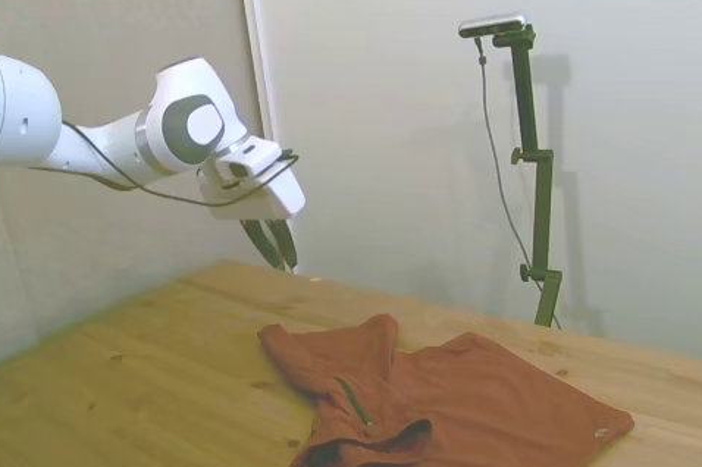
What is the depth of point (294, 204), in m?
0.81
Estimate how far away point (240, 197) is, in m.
0.87
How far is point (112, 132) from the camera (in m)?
0.77
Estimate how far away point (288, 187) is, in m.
0.81
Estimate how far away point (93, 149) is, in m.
0.75
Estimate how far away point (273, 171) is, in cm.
80.5
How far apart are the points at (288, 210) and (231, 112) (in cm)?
15.9
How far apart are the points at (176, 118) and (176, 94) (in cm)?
4.6
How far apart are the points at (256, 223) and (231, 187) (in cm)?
8.6
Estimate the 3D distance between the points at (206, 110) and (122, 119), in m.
0.12
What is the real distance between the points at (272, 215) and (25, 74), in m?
0.39
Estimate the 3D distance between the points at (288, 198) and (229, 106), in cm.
15.3
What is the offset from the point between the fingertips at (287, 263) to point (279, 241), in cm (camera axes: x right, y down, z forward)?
-0.9, -3.8, -4.4
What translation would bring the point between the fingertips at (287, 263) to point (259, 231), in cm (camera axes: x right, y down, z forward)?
-4.3, -5.2, -1.8
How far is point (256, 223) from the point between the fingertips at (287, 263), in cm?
8.2
